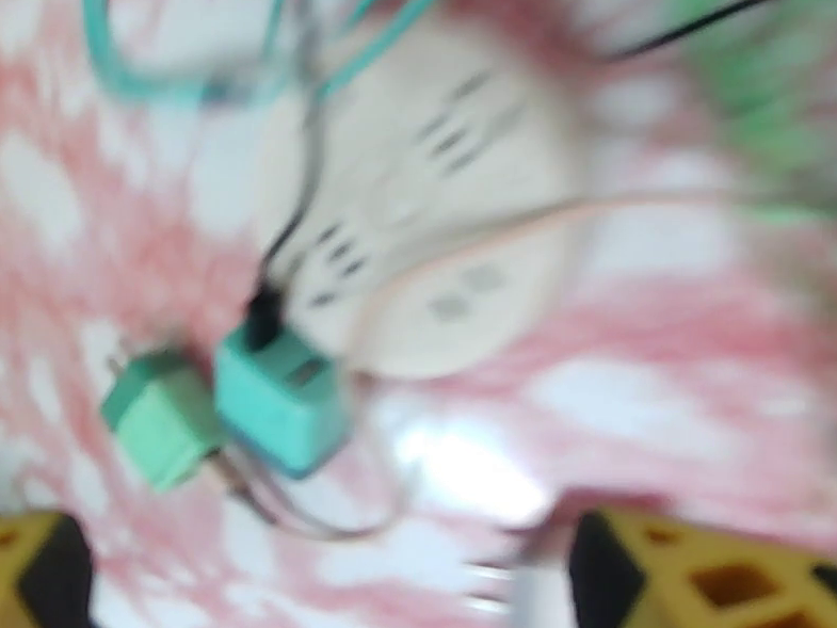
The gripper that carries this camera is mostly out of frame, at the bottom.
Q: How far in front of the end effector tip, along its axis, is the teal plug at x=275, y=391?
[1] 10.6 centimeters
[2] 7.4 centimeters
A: [1] 10.6 centimeters
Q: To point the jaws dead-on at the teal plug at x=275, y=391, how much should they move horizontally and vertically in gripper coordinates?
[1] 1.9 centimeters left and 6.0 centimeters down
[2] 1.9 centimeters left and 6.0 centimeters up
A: [1] 1.9 centimeters left and 6.0 centimeters down
